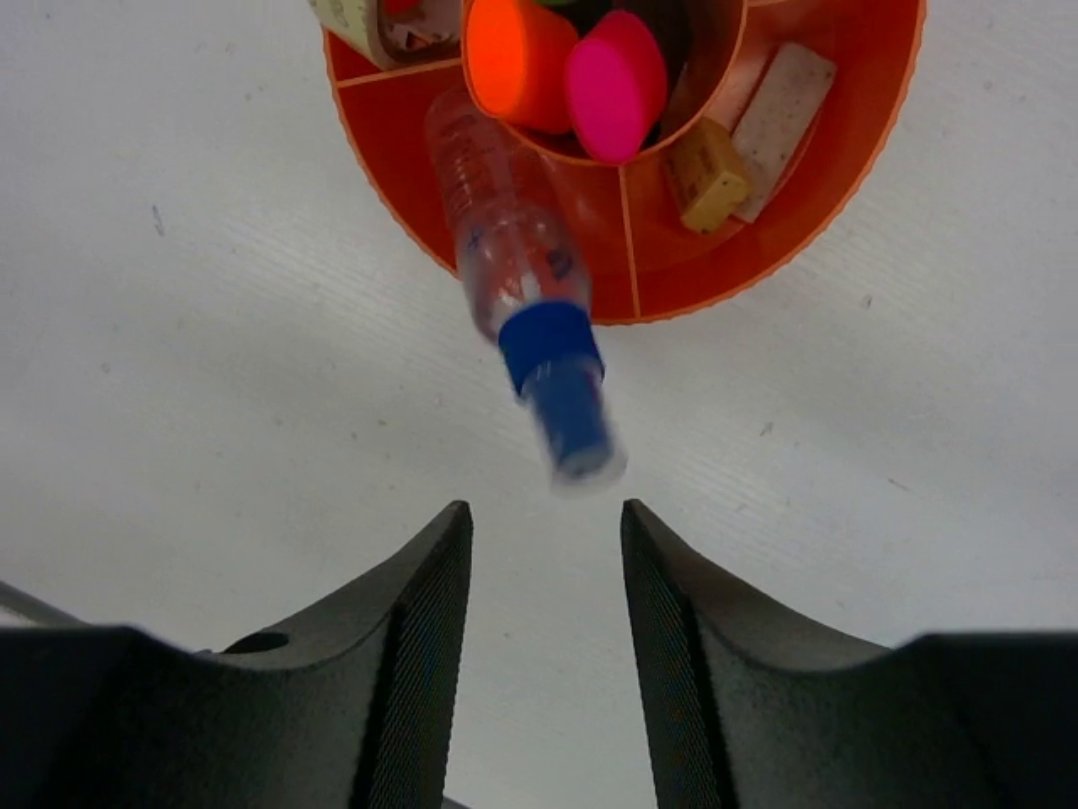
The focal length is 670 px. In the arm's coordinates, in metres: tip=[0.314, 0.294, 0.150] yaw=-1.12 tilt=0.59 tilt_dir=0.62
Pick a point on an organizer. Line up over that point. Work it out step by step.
Organizer: pixel (869, 32)
Where the gripper would land: (587, 360)
Error right in the image ≈ 0.078 m
Error up in the image ≈ 0.107 m
Image right, in the arm's axes = (cos(yaw), sin(yaw)) = (cos(-1.12), sin(-1.12)) = (0.436, -0.900)
Image up, in the arm's axes = (-sin(yaw), cos(yaw)) = (0.900, 0.436)
Move = error right · image right + error up · image up = 0.078 · (0.436, -0.900) + 0.107 · (0.900, 0.436) = (0.130, -0.024) m
Goal = tip + move = (0.314, 0.294) + (0.130, -0.024) = (0.444, 0.270) m
Distance to move = √(0.130² + (-0.024)²) = 0.132 m
Already lined up (within 0.02 m)? 0.132 ≥ 0.02, so no
